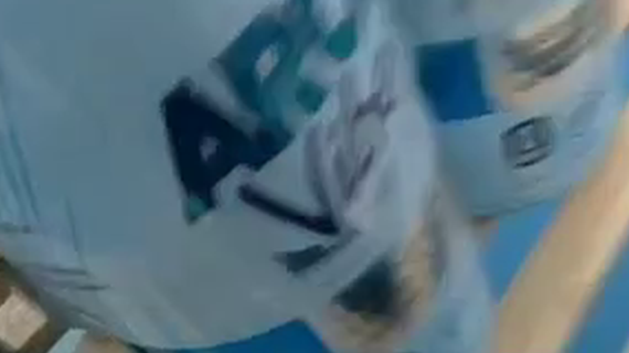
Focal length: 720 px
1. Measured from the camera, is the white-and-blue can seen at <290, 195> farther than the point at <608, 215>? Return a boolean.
false
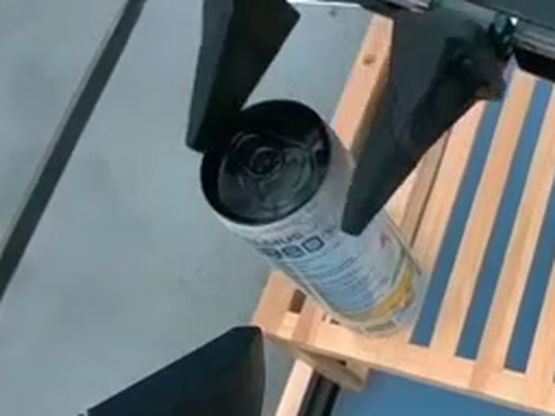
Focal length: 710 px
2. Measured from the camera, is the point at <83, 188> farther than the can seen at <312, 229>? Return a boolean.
true
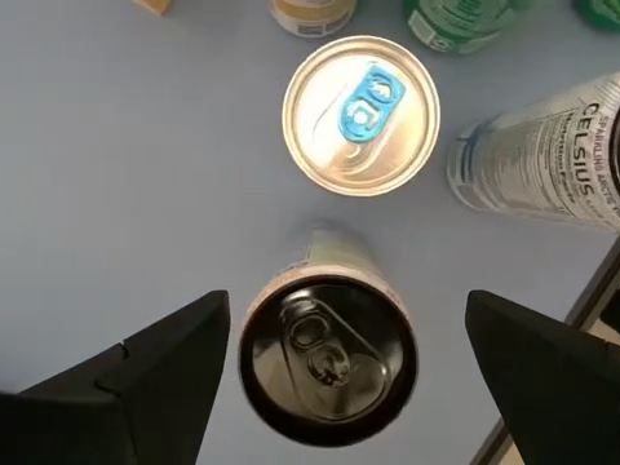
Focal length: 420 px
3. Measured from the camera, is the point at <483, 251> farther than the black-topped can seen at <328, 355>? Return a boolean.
true
